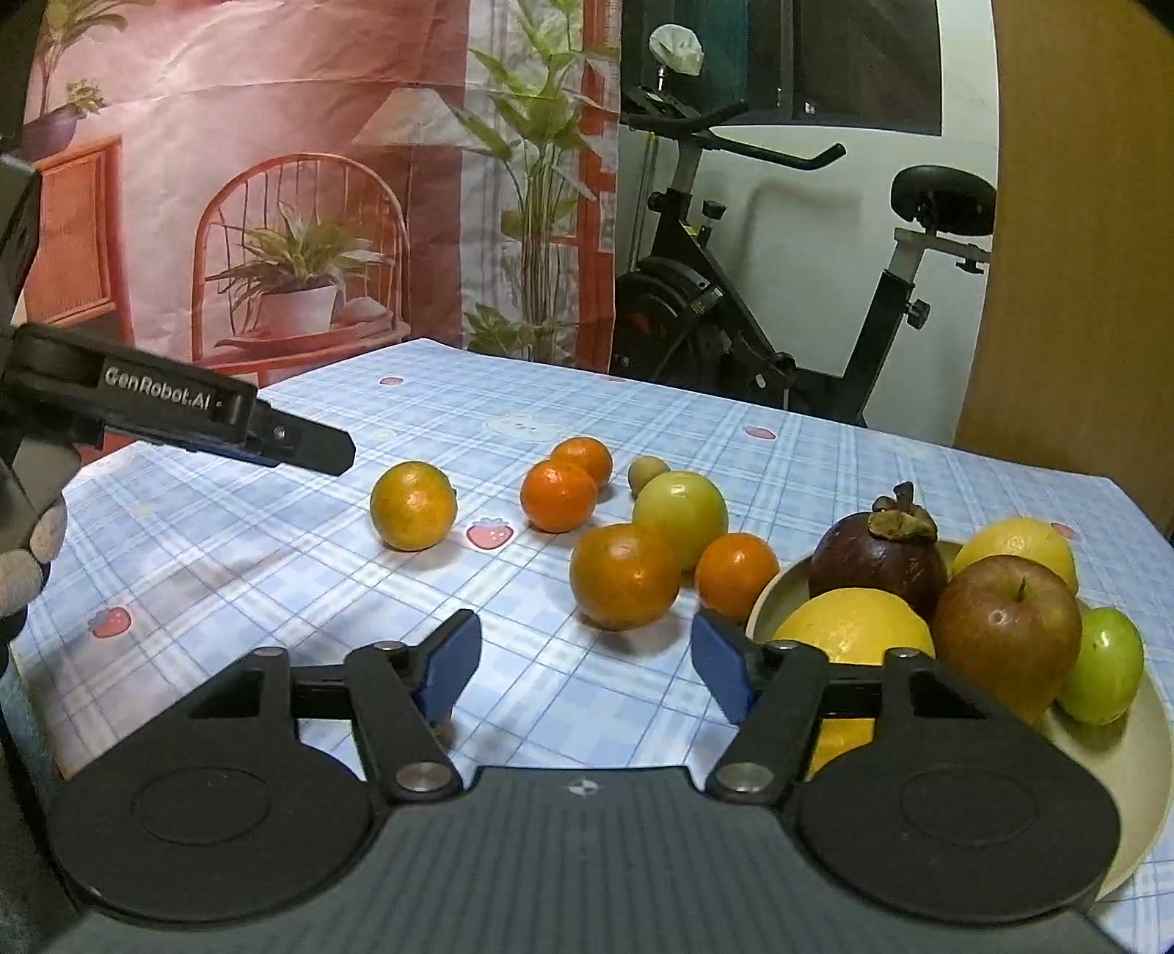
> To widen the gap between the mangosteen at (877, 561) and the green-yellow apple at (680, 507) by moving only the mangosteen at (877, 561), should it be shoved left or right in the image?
right
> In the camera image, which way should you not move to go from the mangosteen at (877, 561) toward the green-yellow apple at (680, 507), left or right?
right
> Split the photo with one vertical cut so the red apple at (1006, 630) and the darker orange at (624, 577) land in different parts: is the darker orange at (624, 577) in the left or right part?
left
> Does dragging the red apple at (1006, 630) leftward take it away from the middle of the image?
no
